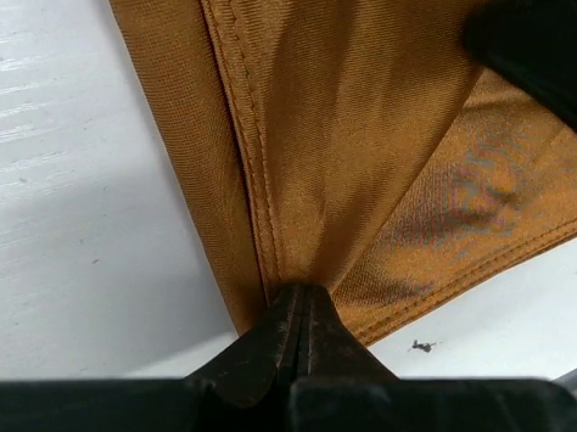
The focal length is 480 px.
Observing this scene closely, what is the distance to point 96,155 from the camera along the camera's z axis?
0.112 metres

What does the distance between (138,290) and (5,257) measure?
1.24 inches

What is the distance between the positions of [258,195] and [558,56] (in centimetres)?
8.2

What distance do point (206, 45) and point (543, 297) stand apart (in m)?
0.180

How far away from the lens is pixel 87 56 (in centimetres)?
10.3

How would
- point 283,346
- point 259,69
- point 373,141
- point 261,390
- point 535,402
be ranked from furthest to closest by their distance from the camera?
point 373,141 → point 259,69 → point 283,346 → point 261,390 → point 535,402

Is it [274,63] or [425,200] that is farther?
[425,200]

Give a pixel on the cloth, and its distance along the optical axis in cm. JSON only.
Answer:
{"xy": [335, 88], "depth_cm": 12.5}

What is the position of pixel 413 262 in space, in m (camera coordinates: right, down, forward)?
(0.043, 0.016, 0.161)

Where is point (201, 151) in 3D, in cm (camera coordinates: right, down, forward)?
(-2.1, -1.5, 11.8)

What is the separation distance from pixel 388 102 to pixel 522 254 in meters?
0.095

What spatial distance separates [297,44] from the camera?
0.115 m

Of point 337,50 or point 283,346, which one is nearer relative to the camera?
point 283,346

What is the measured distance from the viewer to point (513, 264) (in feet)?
0.605

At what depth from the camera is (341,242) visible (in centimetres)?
14.6

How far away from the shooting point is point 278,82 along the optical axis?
11.7 cm

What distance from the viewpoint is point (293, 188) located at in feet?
0.434

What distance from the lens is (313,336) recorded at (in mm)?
98
